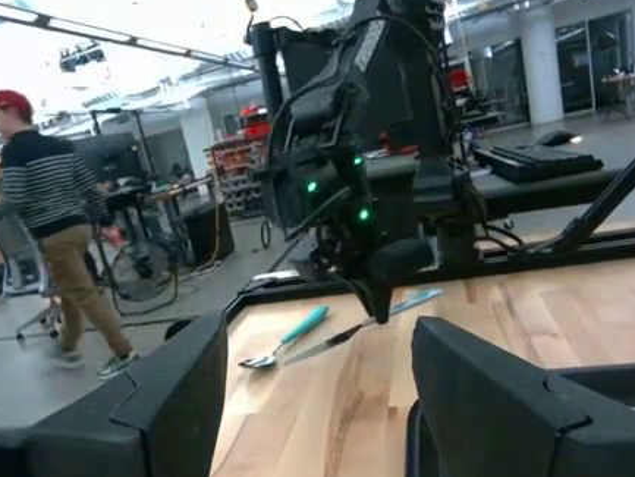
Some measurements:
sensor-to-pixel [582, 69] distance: 5177 millimetres
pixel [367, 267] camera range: 531 millimetres
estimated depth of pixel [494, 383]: 73 millimetres
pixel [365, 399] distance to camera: 473 millimetres
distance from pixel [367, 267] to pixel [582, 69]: 5653 millimetres
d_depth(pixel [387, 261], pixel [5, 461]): 450 millimetres
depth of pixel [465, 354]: 83 millimetres
